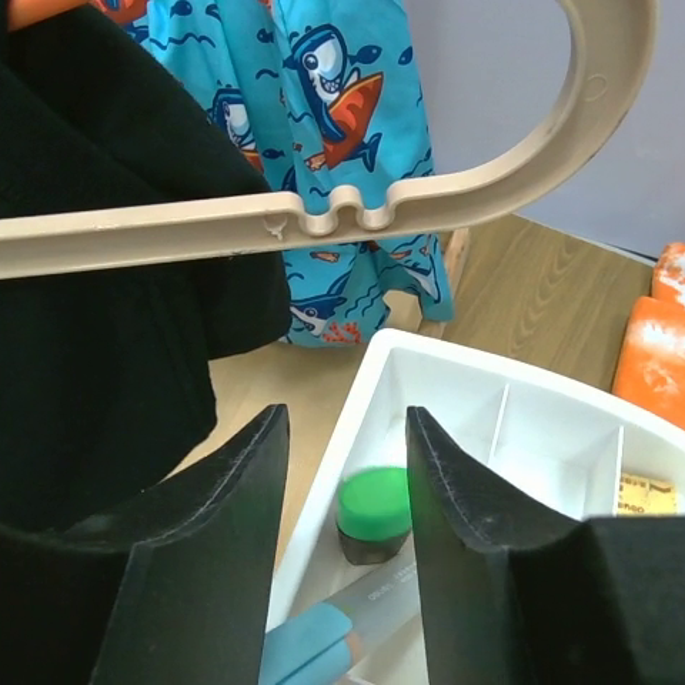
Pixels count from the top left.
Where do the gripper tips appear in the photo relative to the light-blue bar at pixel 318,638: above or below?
Above.
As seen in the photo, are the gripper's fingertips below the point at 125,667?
No.
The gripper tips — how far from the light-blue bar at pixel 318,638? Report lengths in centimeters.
6.9 cm.
